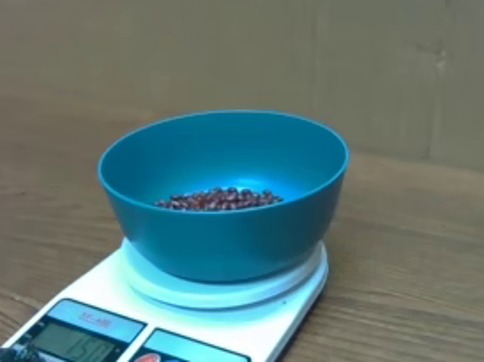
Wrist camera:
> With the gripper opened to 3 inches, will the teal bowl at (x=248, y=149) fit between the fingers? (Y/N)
N
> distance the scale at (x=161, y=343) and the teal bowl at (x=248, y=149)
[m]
0.181 metres
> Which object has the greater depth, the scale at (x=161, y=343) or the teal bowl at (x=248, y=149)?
the teal bowl
